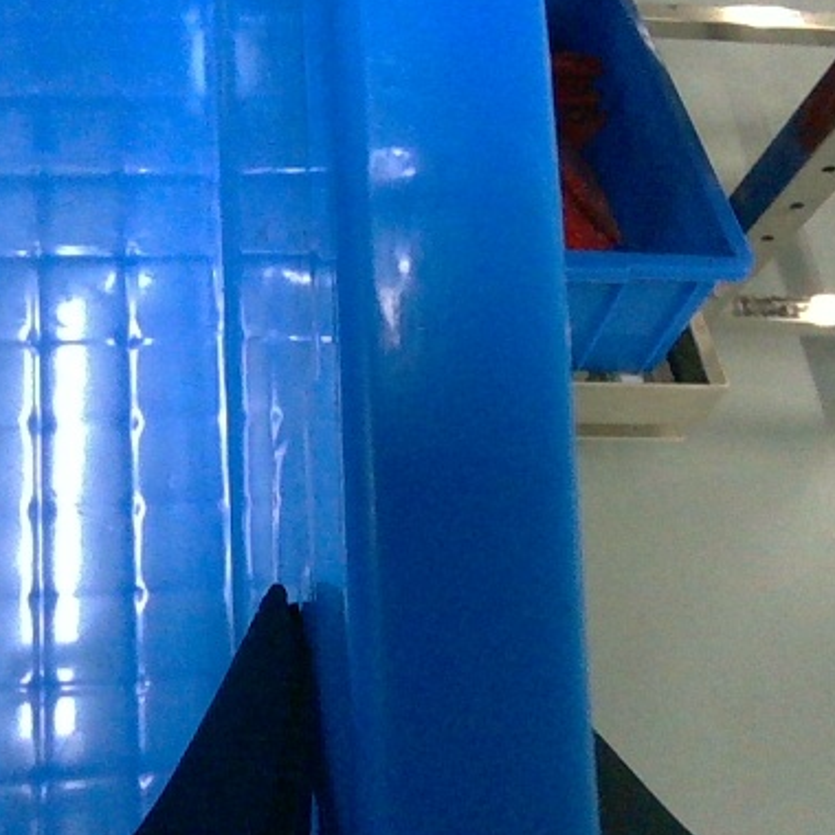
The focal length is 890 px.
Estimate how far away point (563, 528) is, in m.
0.063
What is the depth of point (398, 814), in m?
0.061
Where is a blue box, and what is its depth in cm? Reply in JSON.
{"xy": [633, 293], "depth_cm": 81.9}
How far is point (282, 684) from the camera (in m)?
0.078
